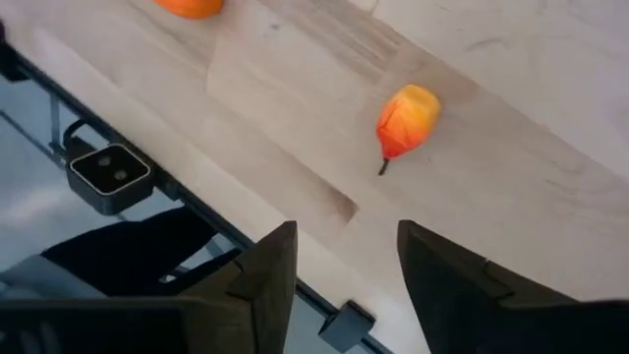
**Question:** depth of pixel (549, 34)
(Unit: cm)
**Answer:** It's about 12.2 cm away.

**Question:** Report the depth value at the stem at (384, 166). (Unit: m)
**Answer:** Close to 0.176 m.

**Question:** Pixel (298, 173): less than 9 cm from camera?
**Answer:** nope

